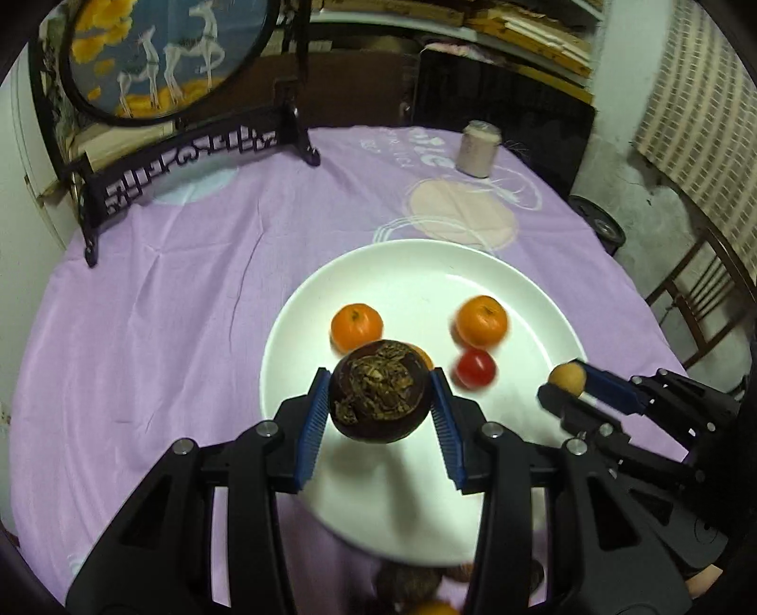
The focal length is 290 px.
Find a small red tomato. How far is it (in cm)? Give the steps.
Location: (476, 369)
Edge pixels: (466, 388), (485, 351)
Span in pixels = √((485 − 466)² + (388 − 351)²) = 42 px
Real span ≈ 3.0 cm
Distance from the camera = focal length × real span ÷ span in pixels = 290 × 3.0 ÷ 42 = 20.7 cm
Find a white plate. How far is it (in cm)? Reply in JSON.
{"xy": [544, 303], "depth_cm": 23.8}
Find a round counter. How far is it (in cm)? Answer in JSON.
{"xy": [156, 331], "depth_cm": 20.4}
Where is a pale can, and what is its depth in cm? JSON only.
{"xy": [479, 148], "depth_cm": 40.2}
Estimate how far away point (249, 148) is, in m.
0.389
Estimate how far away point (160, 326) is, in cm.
20.9
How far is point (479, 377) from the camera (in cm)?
19.3
